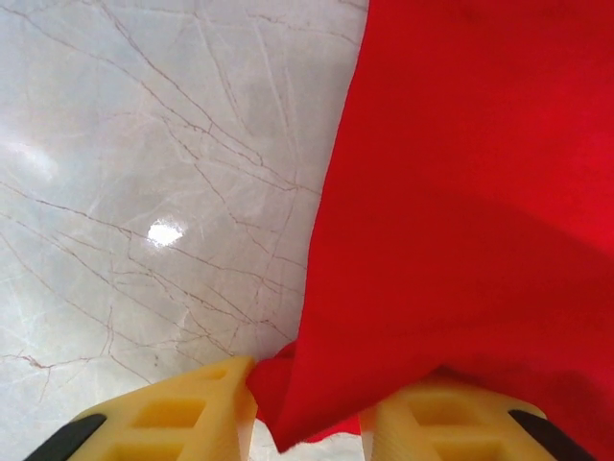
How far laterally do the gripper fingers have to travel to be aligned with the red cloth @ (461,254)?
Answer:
right 3.4 cm
